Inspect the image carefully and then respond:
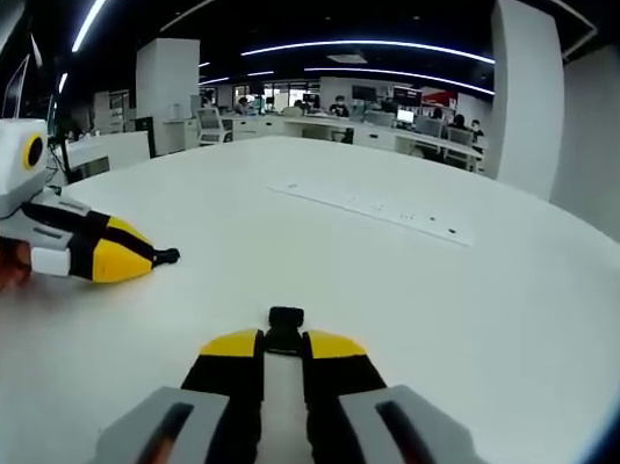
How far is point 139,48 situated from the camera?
9.796 ft

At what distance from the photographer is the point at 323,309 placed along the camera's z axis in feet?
0.505

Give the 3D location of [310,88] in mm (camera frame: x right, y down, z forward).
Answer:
(83, -3304, 4919)

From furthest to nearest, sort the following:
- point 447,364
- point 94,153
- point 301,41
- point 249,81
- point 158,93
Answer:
point 249,81
point 301,41
point 158,93
point 94,153
point 447,364

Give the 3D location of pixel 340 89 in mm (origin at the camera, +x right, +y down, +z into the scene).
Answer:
(783, -3270, 4906)

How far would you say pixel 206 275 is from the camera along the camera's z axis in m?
0.172

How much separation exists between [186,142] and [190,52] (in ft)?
6.946

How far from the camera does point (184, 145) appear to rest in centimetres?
374.7

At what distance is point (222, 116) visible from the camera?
9.663 feet

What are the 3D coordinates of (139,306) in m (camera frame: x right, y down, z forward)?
(-0.116, 0.053, 0.132)

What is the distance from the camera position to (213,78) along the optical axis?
486.0 cm

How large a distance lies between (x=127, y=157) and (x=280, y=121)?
1691 mm

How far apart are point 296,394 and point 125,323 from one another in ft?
0.387

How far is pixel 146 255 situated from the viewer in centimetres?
16.5

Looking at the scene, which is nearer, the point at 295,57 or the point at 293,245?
the point at 293,245

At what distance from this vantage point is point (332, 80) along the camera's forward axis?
4909 millimetres

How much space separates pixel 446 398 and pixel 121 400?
17.3 cm

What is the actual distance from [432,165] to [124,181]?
0.796 metres

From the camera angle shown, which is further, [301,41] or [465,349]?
[301,41]

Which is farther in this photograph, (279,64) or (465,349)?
(279,64)

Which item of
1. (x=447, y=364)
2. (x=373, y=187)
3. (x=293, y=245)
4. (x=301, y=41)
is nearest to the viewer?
(x=447, y=364)

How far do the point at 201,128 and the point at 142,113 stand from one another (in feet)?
6.763

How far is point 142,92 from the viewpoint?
335.5 centimetres
